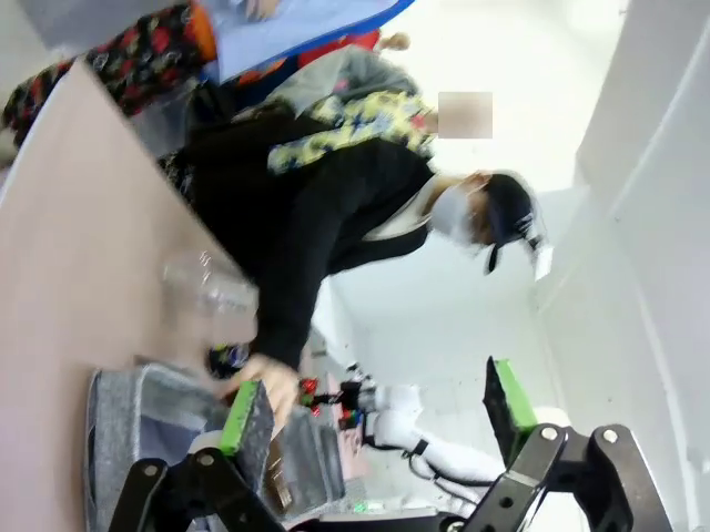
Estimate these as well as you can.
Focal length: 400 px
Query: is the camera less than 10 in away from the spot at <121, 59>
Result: No.
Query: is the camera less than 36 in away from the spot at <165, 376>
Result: Yes.
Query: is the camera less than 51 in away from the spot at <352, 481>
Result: No.
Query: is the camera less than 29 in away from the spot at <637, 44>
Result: No.
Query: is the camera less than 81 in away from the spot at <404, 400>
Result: Yes.
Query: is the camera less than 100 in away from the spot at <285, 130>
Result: Yes.
